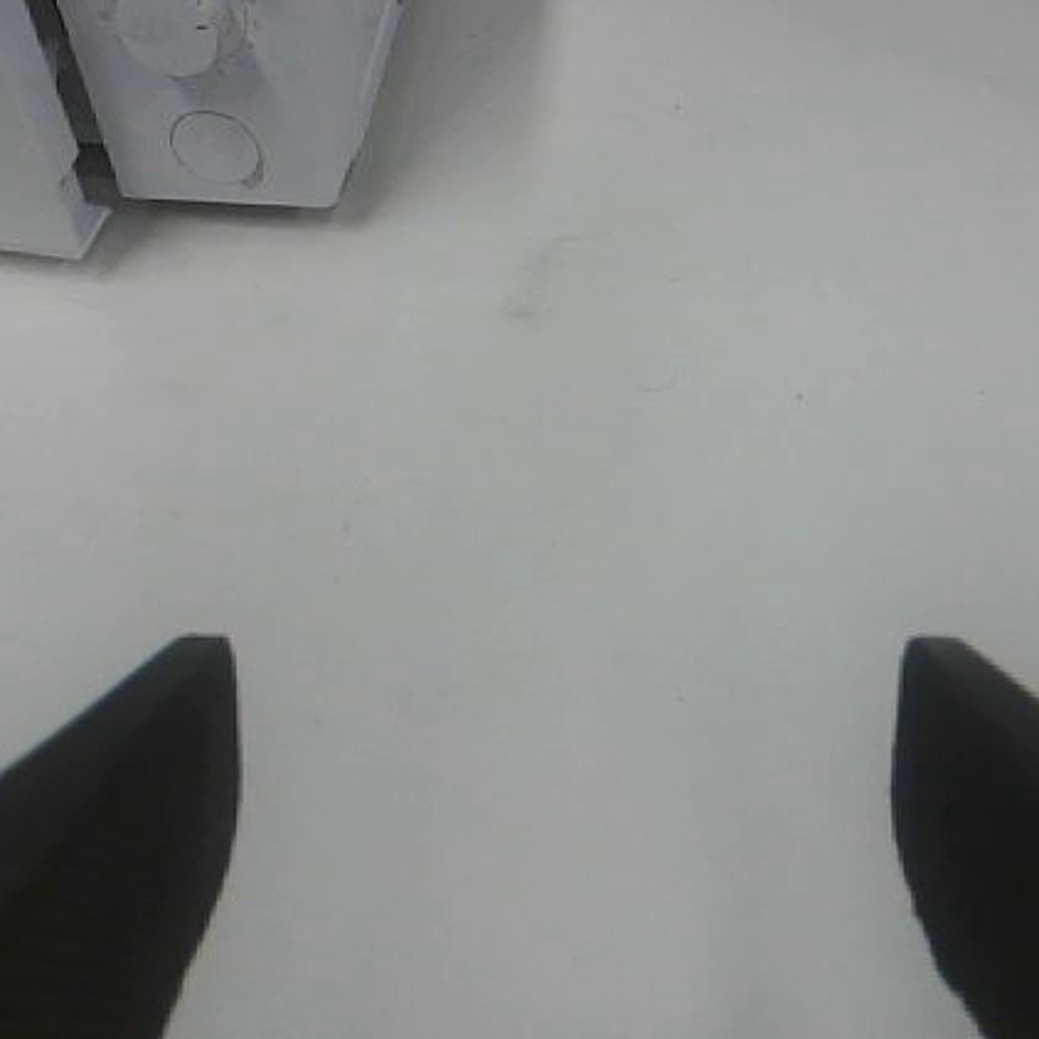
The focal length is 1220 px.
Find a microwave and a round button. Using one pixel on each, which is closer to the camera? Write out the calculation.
Microwave: pixel (16, 30), depth ≈ 45.7 cm
Round button: pixel (217, 151), depth ≈ 50.3 cm
Comparison: 45.7 < 50.3
Closer: microwave
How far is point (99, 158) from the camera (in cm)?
53.3
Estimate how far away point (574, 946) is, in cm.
33.8
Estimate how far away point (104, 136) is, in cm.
49.8
